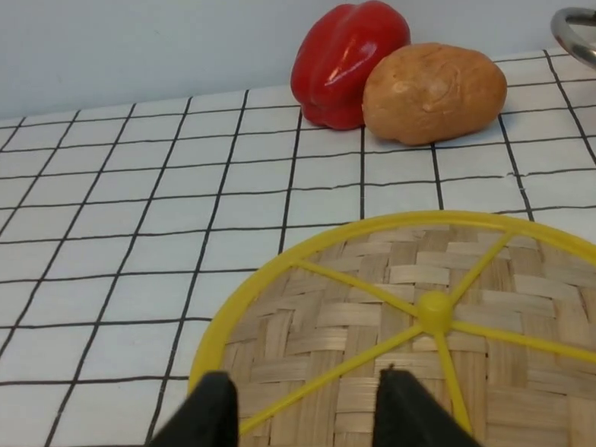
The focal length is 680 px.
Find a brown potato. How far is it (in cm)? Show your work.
Pixel: (435, 93)
Edge pixels: (363, 99), (506, 87)
Size in pixels = √((506 - 363)² + (99 - 87)²) = 144 px
Real size ≈ 9.0 cm
Depth = focal length · real size / size in pixels = 680 · 9.0 / 144 = 42.5 cm
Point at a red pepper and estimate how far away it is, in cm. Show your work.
Pixel: (344, 59)
Edge pixels: (311, 122), (379, 0)
Size in pixels = √((379 - 311)² + (122 - 0)²) = 140 px
Real size ≈ 9.3 cm
Depth = focal length · real size / size in pixels = 680 · 9.3 / 140 = 45.2 cm
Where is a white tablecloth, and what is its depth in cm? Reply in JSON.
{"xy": [52, 250], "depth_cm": 42.3}
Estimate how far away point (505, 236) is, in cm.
34.7
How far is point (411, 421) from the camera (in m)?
0.095
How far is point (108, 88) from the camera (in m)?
0.570
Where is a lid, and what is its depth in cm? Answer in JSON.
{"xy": [531, 416], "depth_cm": 25.3}
